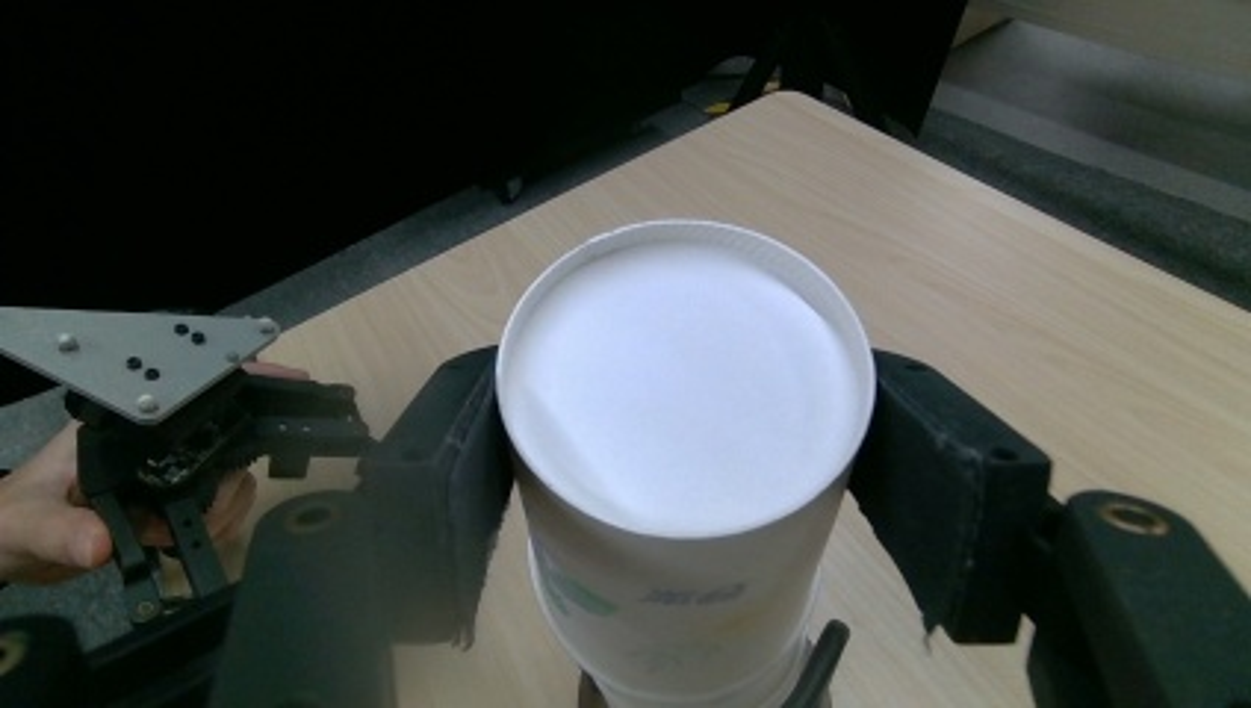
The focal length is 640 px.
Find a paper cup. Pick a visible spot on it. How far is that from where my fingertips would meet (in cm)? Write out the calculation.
Where the fingertips would meet: at (675, 390), depth: about 11.2 cm
Paper cup: at (683, 361), depth: about 8.7 cm
Ahead = object depth - fingertip depth = 8.7 - 11.2 = -2.5 cm
Right of the fingertips: about -0.1 cm
Down from the fingertips: about -0.5 cm
Straight-line distance = sqrt(ahead^2 + right^2 + down^2) = sqrt((-2.5)^2 + (-0.1)^2 + (-0.5)^2) = 2.6 cm
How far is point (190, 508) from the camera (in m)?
0.255
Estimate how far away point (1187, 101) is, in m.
1.539
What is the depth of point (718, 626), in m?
0.088
